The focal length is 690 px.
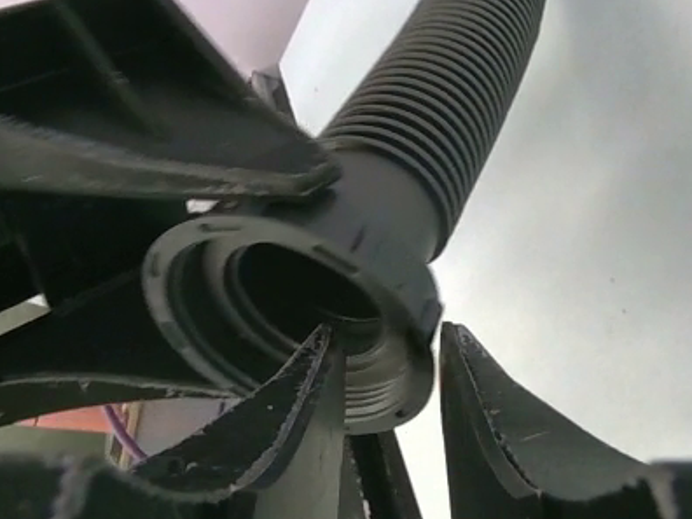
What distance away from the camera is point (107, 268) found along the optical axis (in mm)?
217

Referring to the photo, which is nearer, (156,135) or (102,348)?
(156,135)

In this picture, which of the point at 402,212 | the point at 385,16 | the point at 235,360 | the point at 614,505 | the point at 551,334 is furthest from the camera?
the point at 385,16

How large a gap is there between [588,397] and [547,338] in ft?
0.115

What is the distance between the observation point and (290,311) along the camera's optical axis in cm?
18.2

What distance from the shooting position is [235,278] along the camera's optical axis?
0.571 ft

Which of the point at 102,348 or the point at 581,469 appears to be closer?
the point at 581,469

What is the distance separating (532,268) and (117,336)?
0.626 ft

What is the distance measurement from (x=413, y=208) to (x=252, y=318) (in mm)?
57

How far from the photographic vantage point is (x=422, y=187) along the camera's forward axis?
0.522ft

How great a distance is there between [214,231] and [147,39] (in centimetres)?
6.3

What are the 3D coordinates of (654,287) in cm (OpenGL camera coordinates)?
(11.9, -1.0, -25.3)

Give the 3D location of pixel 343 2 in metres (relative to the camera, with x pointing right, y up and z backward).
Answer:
(-0.003, 0.225, -0.588)

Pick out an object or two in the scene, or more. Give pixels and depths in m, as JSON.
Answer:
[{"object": "hose", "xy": [472, 25], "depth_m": 0.193}]

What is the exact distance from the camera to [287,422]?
9.0 cm

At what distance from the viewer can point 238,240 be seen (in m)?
0.152

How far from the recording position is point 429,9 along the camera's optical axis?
20.0 centimetres

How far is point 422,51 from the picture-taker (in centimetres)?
18.3
